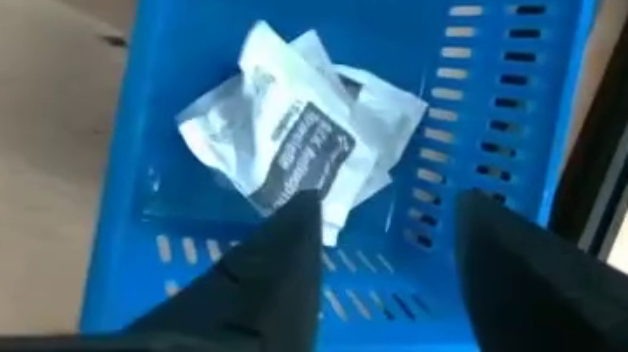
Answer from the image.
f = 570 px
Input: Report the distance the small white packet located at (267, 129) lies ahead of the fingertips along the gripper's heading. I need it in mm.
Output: approx. 50 millimeters
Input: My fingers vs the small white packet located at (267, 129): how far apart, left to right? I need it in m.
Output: 0.031 meters left
